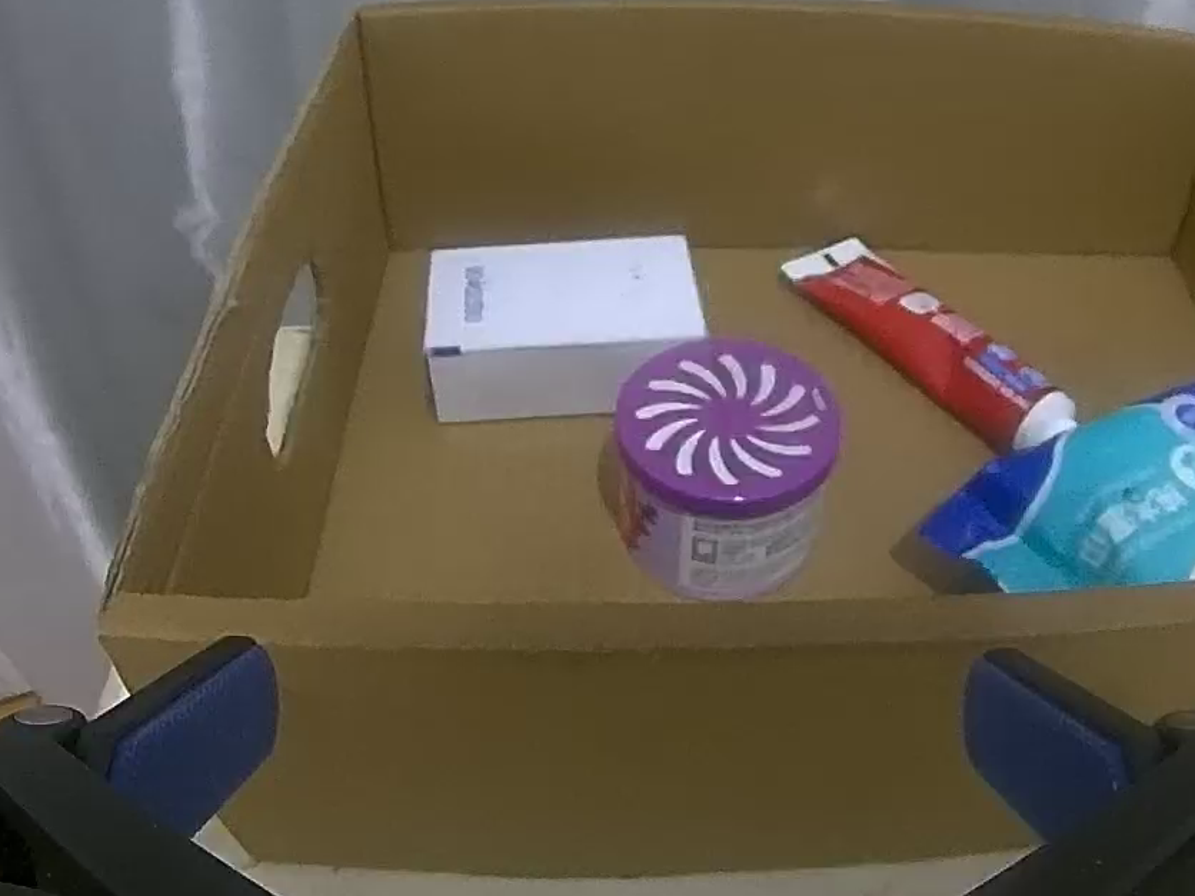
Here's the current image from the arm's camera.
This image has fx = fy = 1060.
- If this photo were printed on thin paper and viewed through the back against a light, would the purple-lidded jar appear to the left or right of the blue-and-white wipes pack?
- right
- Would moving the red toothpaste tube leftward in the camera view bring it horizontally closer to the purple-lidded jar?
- yes
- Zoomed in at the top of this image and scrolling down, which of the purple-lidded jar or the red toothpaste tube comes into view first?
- the red toothpaste tube
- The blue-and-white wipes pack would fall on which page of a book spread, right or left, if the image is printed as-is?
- right
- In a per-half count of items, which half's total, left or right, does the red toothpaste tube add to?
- right
